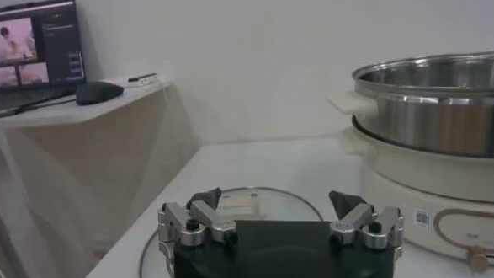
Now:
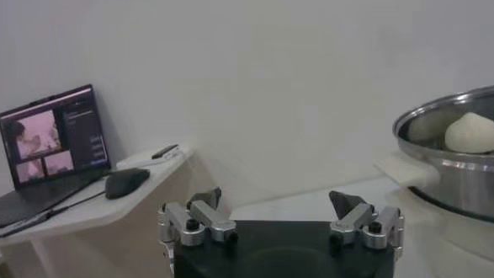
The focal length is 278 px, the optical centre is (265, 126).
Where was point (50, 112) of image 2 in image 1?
[27, 20]
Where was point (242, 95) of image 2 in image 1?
[226, 34]
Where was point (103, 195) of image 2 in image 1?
[74, 102]
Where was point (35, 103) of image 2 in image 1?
[12, 7]
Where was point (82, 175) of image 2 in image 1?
[56, 89]
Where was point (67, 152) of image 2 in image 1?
[43, 64]
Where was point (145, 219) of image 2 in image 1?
[115, 143]
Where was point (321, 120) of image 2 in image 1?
[298, 72]
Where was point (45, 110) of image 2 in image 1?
[23, 17]
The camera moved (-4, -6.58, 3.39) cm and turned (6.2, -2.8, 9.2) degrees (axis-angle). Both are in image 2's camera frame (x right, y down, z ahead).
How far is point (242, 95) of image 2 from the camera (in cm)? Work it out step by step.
Match in image 1: (226, 34)
Lens distortion: small
Without the rotation = (226, 34) rotated by (-6.2, 2.8, -9.2) degrees = (229, 73)
Shift in y = 73 - 95 = -22 px
Pixels from centre = 73 - 126 = -53 px
Depth = (focal length × move down - pixels from centre × move ahead) / shift = (278 × (-6.58) - (-53) × 3.39) / (-22) = (-1829.24 - (-179.67)) / (-22) = -1649.57 / (-22) = 75.0 cm
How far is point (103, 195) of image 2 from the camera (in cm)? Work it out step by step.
Match in image 1: (74, 102)
Lens distortion: small
Without the rotation = (74, 102) rotated by (-6.2, 2.8, -9.2) degrees = (94, 161)
Shift in y = 161 - 195 = -34 px
Pixels from centre = 161 - 126 = 35 px
Depth = (focal length × move down - pixels from centre × move ahead) / shift = (278 × (-6.58) - 35 × 3.39) / (-34) = (-1829.24 - 118.65) / (-34) = -1947.89 / (-34) = 57.3 cm
